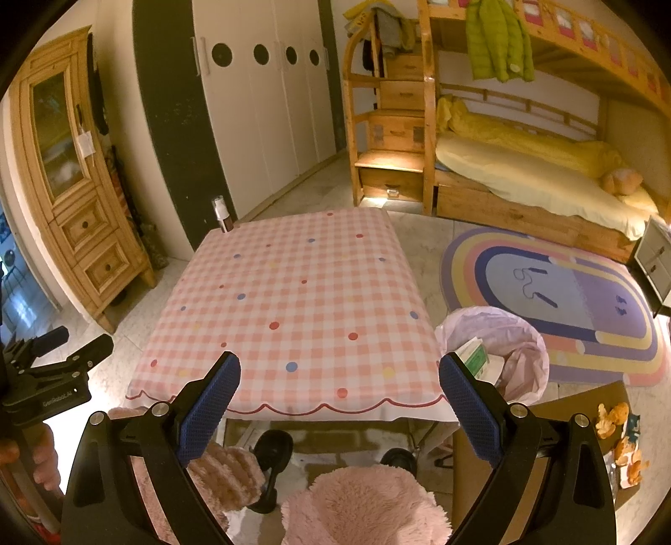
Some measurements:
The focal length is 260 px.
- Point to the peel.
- I don't see any peel in this image.
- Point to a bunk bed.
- (524, 180)
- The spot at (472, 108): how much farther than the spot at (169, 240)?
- Roughly 603 mm.
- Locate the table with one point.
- (294, 294)
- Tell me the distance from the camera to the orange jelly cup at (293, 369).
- I can't find the orange jelly cup in this picture.
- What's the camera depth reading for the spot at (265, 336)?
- It's roughly 324 mm from the lens.
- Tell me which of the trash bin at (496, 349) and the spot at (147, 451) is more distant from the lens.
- The trash bin at (496, 349) is deeper.
